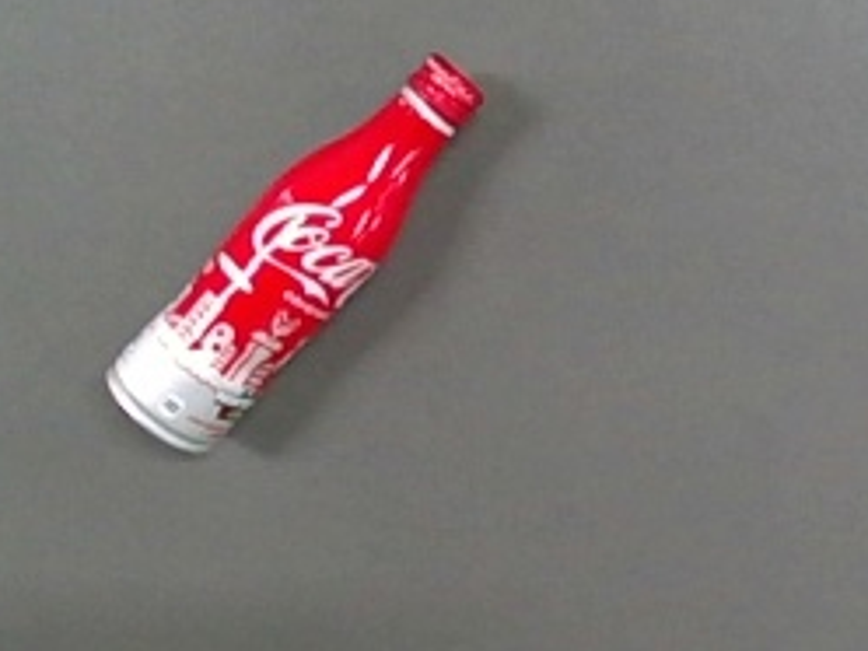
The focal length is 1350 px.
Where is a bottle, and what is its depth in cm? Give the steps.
Position in the image: (323, 229)
Endpoints: (142, 424), (463, 77)
Size in pixels = sqrt((463 - 142)^2 + (424 - 77)^2) = 473 px
Physical size ≈ 18.7 cm
Depth = focal length * physical size / size in pixels = 1350 * 18.7 / 473 = 53.4 cm
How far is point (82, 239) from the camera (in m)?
0.574
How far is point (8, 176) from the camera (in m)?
0.571
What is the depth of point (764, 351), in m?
0.576
